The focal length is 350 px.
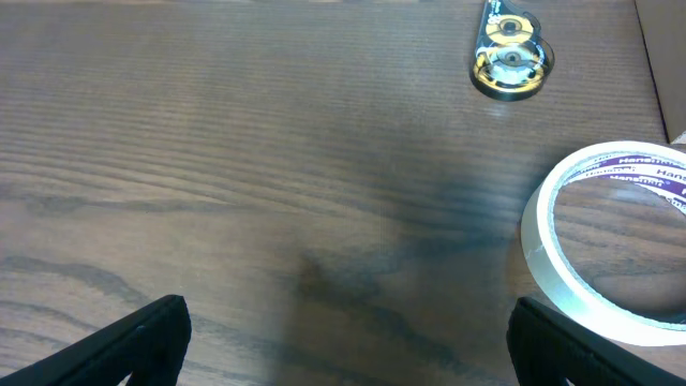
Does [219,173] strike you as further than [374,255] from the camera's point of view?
Yes

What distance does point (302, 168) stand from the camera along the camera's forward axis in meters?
0.212

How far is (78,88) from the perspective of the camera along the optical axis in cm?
27.1

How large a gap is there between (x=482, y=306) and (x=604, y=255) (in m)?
0.065

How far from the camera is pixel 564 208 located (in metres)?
0.181

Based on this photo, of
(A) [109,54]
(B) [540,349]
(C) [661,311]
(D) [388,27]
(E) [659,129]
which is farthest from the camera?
(A) [109,54]

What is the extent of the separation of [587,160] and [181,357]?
0.187 meters

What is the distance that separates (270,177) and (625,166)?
0.624ft

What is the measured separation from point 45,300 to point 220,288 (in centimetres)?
10.5

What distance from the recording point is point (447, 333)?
16.3 cm

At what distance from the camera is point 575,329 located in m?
0.074

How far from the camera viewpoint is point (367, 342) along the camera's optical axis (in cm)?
16.6

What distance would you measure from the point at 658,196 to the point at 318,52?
8.76 inches

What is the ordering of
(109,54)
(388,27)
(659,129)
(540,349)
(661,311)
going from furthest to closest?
(109,54) > (388,27) > (659,129) > (661,311) > (540,349)

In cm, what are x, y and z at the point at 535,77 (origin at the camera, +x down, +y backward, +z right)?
(-7.0, -20.8, 11.4)

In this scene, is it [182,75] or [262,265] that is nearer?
[262,265]

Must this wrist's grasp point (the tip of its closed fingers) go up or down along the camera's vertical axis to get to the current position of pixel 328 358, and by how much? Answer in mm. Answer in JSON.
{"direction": "down", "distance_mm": 45}

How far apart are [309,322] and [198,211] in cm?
9.5

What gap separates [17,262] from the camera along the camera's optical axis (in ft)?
0.690

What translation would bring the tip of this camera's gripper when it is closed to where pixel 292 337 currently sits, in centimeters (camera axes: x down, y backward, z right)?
(3.7, -7.6, -2.6)

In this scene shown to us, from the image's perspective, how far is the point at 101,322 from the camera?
18.7 centimetres

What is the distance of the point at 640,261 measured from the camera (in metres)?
0.165

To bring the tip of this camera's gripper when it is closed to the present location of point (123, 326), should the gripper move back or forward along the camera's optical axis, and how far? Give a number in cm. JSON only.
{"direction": "back", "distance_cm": 2.2}

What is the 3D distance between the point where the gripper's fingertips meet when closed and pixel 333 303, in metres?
0.083

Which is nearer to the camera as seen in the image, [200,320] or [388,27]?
[200,320]

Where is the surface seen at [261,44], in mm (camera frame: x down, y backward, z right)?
(-114, -266, -65)

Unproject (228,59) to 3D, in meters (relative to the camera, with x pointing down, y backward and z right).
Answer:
(-0.102, -0.263, -0.089)
